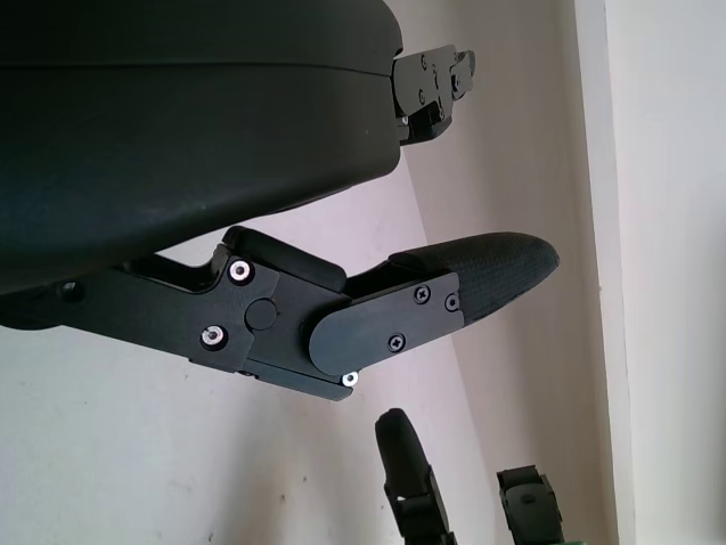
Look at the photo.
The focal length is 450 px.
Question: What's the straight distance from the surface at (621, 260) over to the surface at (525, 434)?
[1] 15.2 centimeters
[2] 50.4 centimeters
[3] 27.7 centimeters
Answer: 3

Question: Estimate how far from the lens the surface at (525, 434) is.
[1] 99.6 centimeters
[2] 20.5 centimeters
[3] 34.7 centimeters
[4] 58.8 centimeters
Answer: 4

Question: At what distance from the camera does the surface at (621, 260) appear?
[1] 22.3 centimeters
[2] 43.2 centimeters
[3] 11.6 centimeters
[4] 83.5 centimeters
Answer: 2

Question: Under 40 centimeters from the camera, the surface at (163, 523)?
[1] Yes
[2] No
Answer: 1

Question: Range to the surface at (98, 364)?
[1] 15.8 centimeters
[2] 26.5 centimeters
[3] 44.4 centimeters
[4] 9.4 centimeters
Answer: 1

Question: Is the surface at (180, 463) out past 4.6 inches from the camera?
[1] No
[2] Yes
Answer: 2

